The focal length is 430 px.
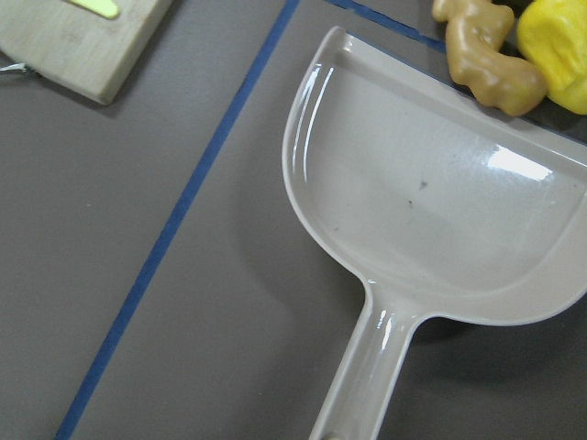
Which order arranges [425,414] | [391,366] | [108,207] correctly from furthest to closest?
[108,207]
[425,414]
[391,366]

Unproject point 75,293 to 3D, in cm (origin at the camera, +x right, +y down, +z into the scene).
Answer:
(-15.2, 5.0, 29.7)

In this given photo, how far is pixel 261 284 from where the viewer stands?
0.298 meters

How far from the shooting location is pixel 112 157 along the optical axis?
1.022 ft

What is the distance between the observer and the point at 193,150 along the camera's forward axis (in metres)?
0.313

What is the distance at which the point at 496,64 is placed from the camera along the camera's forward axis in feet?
0.959

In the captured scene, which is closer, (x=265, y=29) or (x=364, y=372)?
(x=364, y=372)

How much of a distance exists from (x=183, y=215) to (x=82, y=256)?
0.076 meters

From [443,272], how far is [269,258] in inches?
4.82

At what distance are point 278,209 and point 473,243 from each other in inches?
5.54

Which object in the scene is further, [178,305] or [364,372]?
[178,305]

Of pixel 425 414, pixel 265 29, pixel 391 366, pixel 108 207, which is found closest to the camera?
pixel 391 366

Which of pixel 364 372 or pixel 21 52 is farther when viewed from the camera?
pixel 21 52

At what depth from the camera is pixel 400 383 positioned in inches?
11.34

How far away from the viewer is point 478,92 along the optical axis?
0.989ft

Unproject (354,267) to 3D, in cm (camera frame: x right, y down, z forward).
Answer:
(3.9, 2.8, 27.2)

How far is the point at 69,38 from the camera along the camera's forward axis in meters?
0.309

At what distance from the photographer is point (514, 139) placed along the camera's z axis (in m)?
0.311

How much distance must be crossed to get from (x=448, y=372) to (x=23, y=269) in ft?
0.996

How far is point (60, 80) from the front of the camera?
30.9 centimetres

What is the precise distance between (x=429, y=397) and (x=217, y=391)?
0.468 feet

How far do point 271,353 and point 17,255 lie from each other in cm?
19.2

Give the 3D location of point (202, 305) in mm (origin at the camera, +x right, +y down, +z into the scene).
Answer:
(-64, 58, 296)
